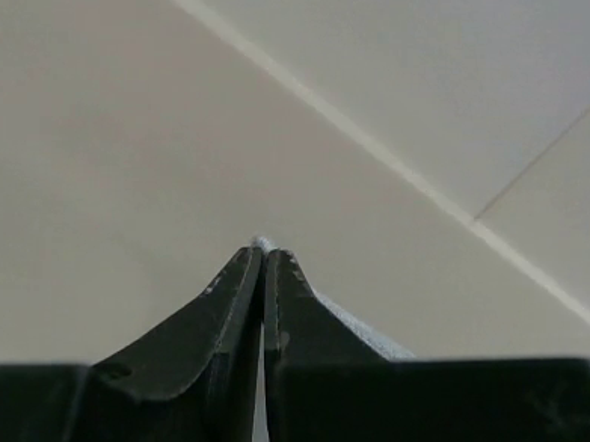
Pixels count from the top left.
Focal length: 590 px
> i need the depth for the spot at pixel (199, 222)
Roughly 604 millimeters from the viewpoint.
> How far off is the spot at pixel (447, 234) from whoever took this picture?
651 millimeters, roughly.
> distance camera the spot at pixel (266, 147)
Roughly 575 millimeters from the viewpoint.
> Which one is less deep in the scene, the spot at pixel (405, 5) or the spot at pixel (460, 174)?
Closer: the spot at pixel (405, 5)
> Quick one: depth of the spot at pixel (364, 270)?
That's 658 millimeters.
